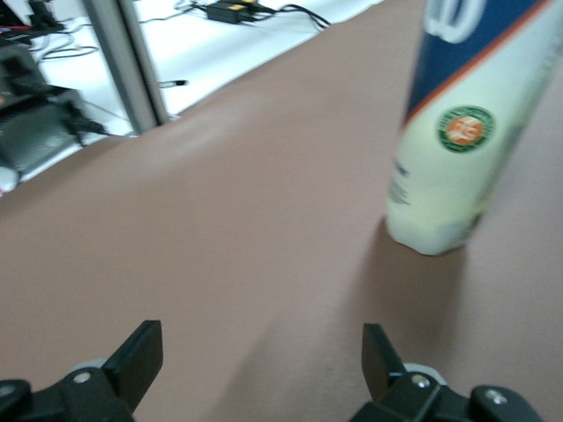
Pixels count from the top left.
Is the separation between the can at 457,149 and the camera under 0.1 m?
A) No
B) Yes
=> A)
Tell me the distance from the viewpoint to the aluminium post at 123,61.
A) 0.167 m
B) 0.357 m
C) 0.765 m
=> B)
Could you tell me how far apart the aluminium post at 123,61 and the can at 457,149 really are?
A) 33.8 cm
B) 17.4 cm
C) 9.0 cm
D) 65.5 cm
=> A)
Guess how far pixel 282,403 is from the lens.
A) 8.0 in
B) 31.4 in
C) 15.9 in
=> A)
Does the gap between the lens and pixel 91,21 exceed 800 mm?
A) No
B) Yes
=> A)
